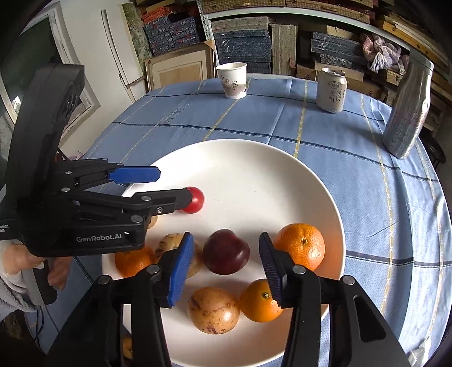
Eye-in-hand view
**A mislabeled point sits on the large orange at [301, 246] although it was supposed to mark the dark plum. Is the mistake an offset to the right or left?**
right

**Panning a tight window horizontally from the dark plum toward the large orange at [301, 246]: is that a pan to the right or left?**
right

